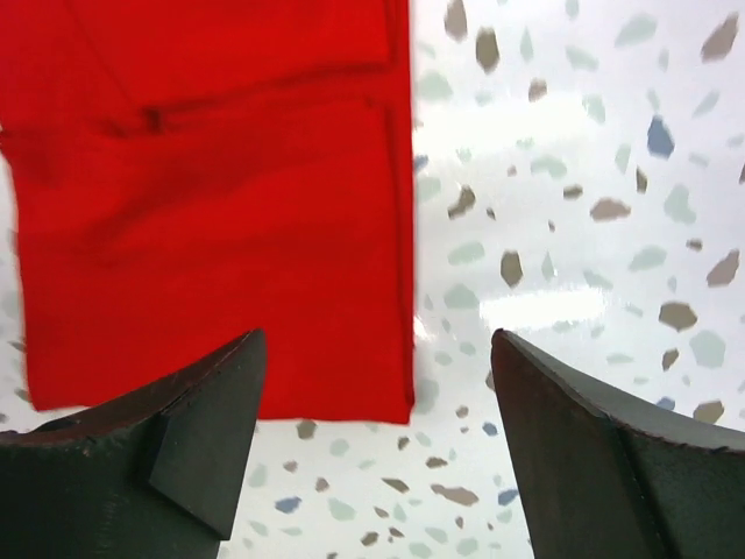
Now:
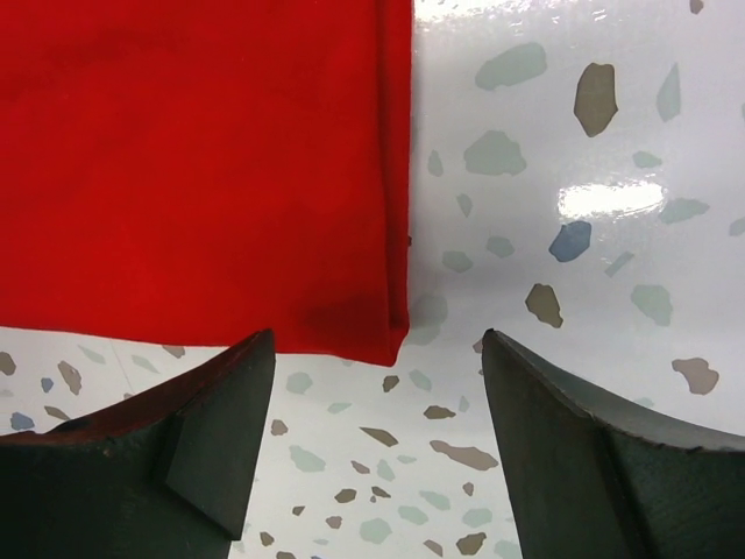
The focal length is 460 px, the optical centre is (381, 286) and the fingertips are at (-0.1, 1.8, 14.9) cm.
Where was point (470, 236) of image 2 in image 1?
[450, 343]
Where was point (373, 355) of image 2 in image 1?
[391, 415]
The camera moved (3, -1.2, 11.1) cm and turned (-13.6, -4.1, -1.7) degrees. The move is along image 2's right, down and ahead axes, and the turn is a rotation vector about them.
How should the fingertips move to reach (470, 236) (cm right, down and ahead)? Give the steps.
In image 1: (450, 343)
Lens distortion: small
Without the rotation = (450, 343) rotated by (13.6, 4.1, 1.7) degrees = (484, 236)
Shift in x = 484 - 470 = 14 px
Pixels from centre = 484 - 381 = 103 px
Depth = (focal length * move right - pixels from centre * move ahead) / shift = (460 * 3 - 103 * 11.1) / 14 = (1380 - 1143.3) / 14 = 236.7 / 14 = 16.9 cm
Right of the camera = (x - centre x) * depth / focal length = (470 - 381) * 16.9 / 460 = 3.3 cm
Down from the camera = (y - centre y) * depth / focal length = (236 - 286) * 16.9 / 460 = -1.8 cm
Offset = (right, down, depth) - fingertips = (3.3, -1.8, 16.9) - (-0.1, 1.8, 14.9) = (3.4, -3.6, 2.0) cm
Is that point where the fingertips would close? no
